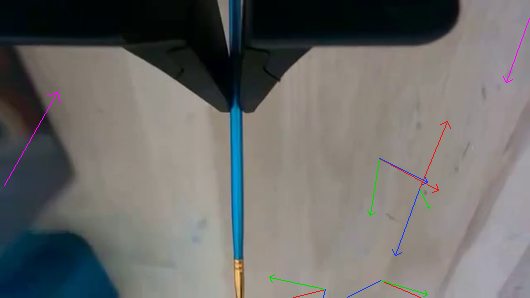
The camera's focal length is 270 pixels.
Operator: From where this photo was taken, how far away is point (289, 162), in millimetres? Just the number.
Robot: 185
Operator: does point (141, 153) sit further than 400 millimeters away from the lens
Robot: No.
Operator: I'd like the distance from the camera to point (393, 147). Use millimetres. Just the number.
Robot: 172
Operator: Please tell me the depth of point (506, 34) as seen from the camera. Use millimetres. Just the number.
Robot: 136
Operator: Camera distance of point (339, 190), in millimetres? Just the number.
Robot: 192
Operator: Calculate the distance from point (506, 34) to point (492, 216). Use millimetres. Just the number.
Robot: 125
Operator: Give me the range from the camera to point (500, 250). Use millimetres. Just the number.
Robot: 204
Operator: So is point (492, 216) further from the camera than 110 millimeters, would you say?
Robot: Yes.
